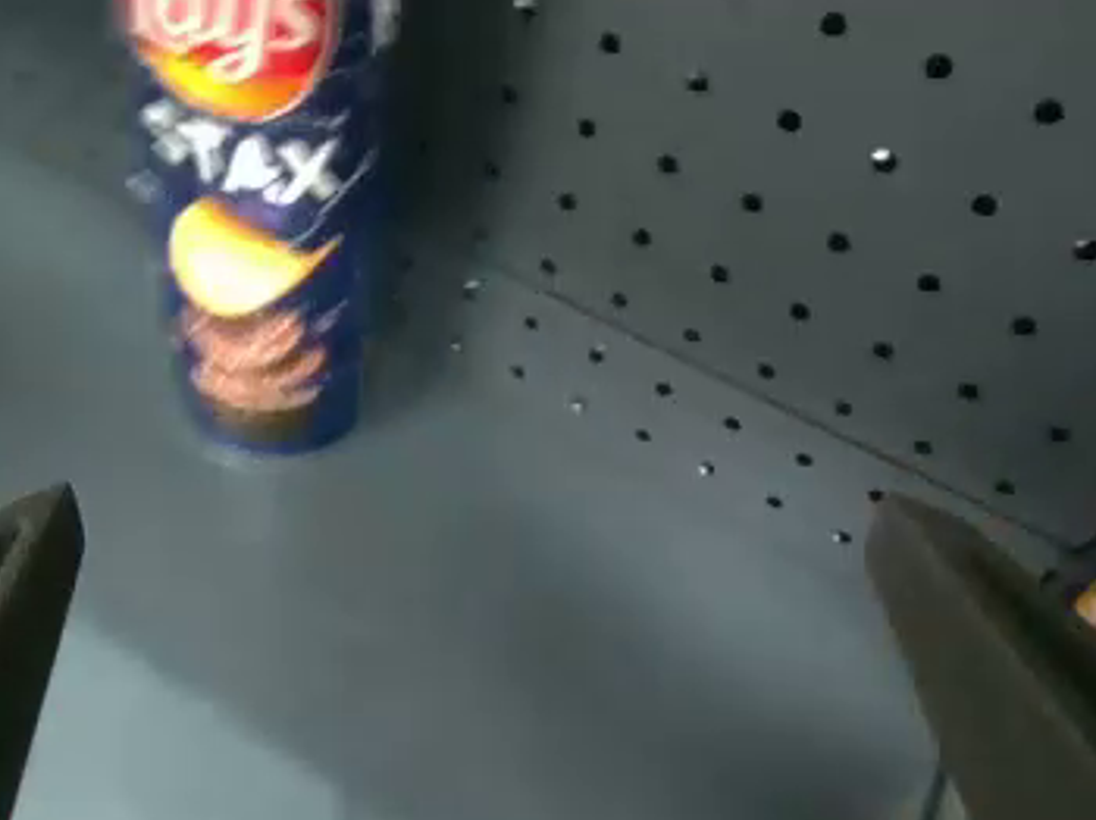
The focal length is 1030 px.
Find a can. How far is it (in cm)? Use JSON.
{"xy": [264, 57], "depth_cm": 22.9}
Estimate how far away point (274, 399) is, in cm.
32.4
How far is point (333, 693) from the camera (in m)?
0.326
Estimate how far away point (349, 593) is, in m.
0.346
